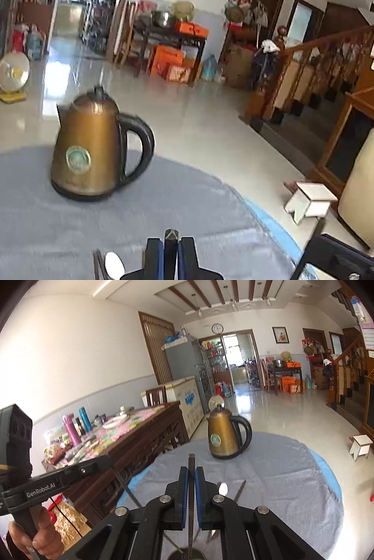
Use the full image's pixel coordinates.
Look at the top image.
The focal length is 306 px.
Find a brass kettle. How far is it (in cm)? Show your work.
Location: (90, 150)
Opposite edges: (96, 201), (109, 95)
Apparent size = sqrt((109 - 96)^2 + (201 - 95)^2) = 107 px
Actual size ≈ 22.5 cm
Depth = focal length * actual size / apparent size = 306 * 22.5 / 107 = 64.3 cm
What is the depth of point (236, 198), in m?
0.810
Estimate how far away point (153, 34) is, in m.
4.038
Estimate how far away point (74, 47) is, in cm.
452.7
